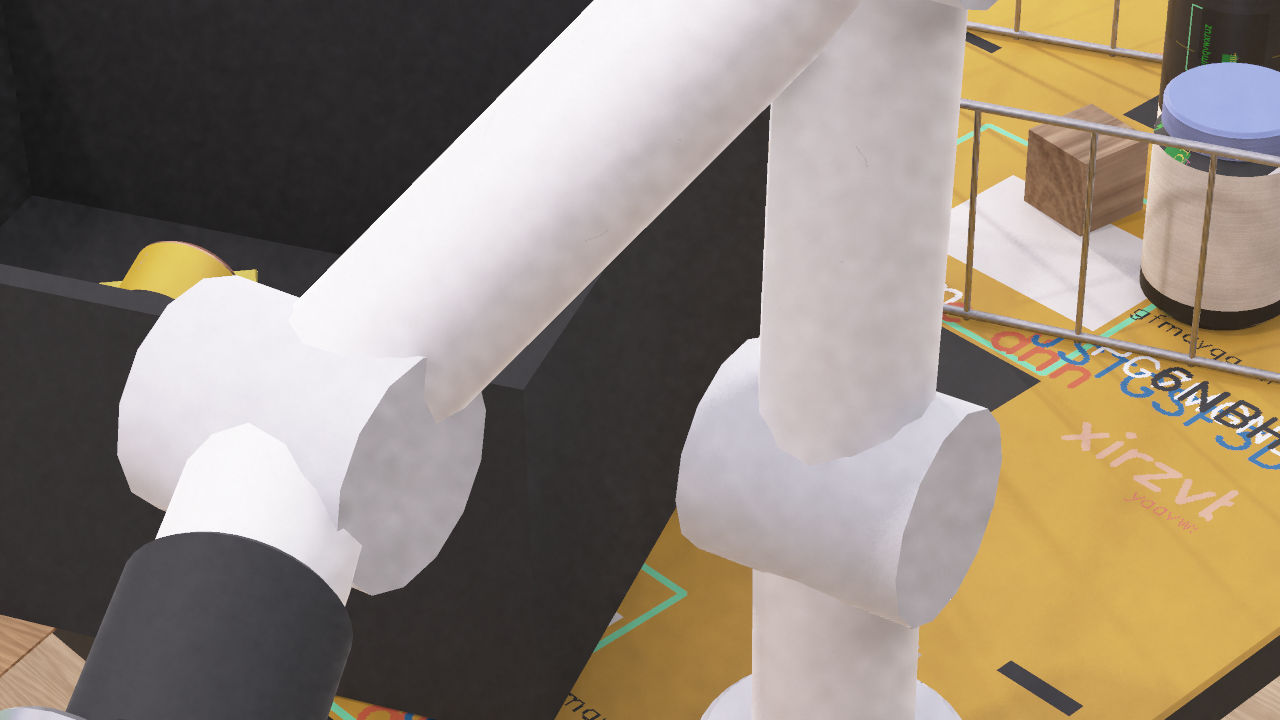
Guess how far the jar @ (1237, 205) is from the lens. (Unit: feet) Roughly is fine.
4 ft
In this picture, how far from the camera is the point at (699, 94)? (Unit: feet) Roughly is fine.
3 ft
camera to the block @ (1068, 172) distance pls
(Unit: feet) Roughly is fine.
5 ft
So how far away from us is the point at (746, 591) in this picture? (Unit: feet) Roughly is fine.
4 ft
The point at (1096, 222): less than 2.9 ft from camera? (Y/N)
N
